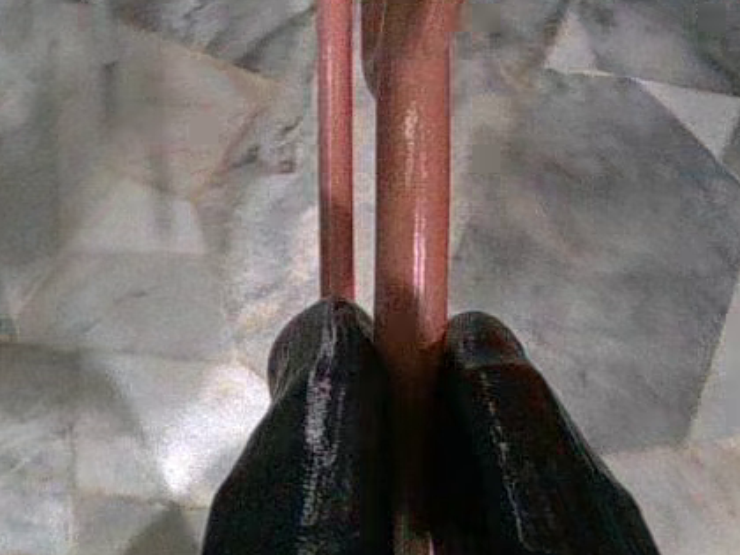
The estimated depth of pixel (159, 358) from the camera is 31.1 inches.
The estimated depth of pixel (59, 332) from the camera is 31.5 inches.
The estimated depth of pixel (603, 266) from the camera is 34.1 inches.
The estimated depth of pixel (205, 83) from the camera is 37.1 inches.
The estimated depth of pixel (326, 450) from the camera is 2.5 inches.
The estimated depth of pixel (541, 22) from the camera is 39.6 inches.
